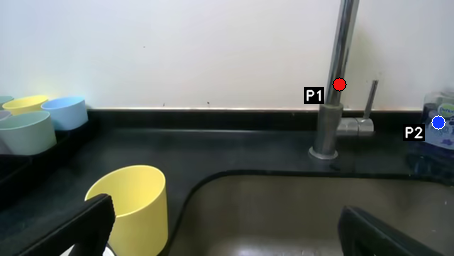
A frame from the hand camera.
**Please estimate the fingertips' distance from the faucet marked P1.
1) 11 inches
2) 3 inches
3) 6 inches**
1

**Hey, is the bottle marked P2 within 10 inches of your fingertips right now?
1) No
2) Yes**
1

